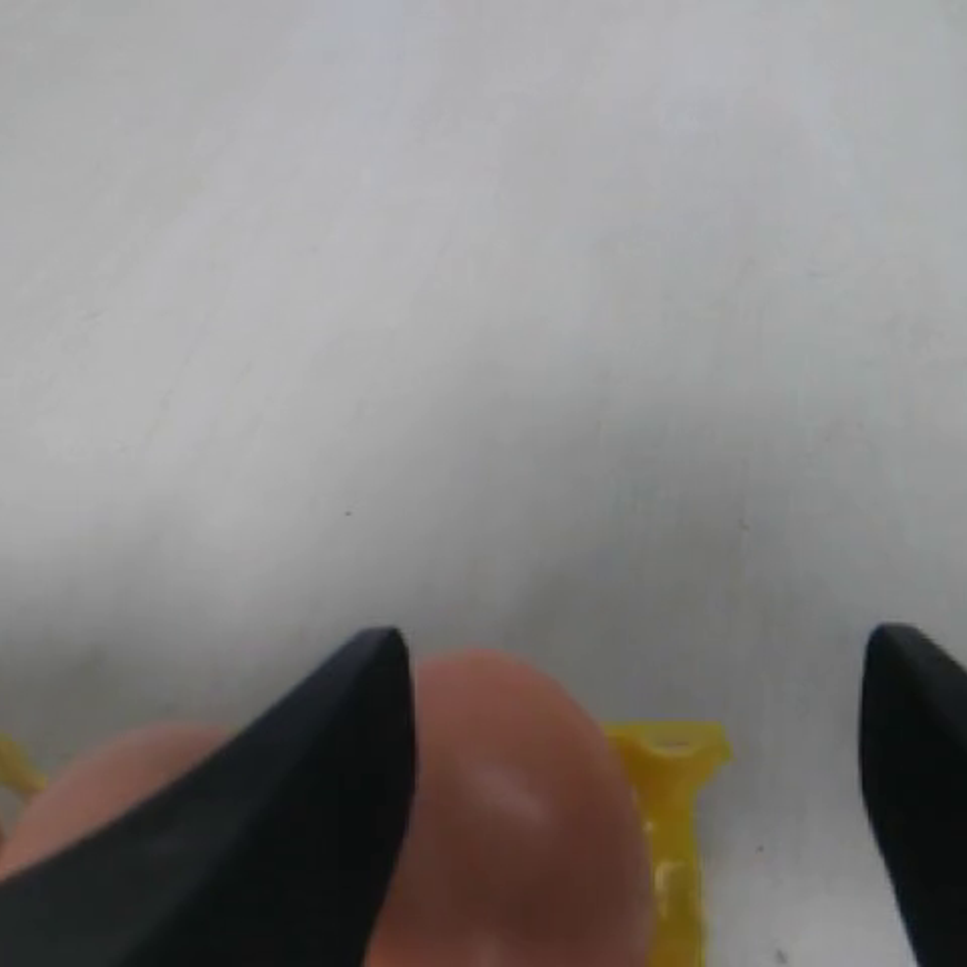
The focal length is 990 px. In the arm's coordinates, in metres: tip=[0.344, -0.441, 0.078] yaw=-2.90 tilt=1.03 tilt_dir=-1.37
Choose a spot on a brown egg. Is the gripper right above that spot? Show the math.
Brown egg: pixel (522, 871)
Going straight down, the gripper lands at: (615, 803)
Offset right in the picture ≈ -0.013 m
Offset up in the picture ≈ -0.010 m
Picture right, in the arm's axes = (cos(yaw), sin(yaw)) = (cos(-2.90), sin(-2.90)) = (-0.971, -0.239)
Picture up, in the arm's axes = (-sin(yaw), cos(yaw)) = (0.239, -0.971)
Move = offset right × picture right + offset up × picture up = -0.013 × (-0.971, -0.239) + (-0.010) × (0.239, -0.971) = (0.010, 0.013) m
Target = tip + move = (0.344, -0.441) + (0.010, 0.013) = (0.354, -0.428) m
Length of the move = √(0.010² + 0.013²) = 0.016 m
Lined up (within 0.02 m)? 0.016 < 0.02, so yes
